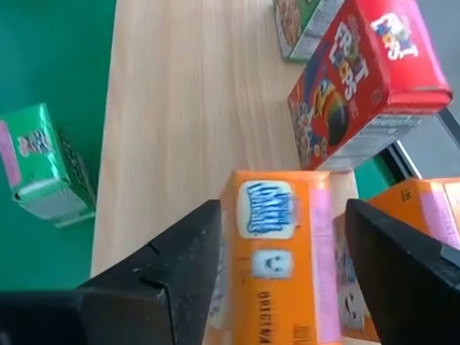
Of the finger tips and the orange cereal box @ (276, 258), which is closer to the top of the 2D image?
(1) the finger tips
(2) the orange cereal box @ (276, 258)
(1)

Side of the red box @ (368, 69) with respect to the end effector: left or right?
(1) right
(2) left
(1)

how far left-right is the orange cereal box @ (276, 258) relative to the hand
left by 0.4 cm

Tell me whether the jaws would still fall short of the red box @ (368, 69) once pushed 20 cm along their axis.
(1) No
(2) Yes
(1)

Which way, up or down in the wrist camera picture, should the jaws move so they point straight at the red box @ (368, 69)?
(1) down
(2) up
(2)

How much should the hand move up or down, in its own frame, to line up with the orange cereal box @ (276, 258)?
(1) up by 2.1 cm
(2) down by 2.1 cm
(2)

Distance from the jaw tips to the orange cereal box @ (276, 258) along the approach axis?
0.8 cm

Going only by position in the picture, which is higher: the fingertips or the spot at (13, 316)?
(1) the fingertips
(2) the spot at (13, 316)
(1)

